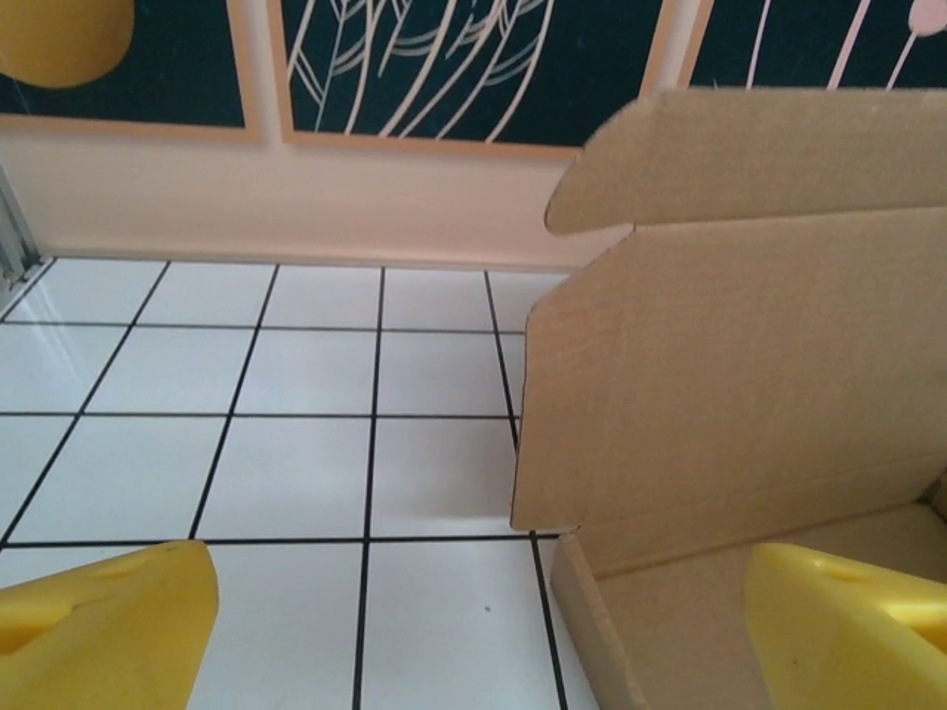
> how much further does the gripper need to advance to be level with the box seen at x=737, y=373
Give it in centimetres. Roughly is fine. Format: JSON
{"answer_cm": 16}
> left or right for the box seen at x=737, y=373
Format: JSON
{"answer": "right"}
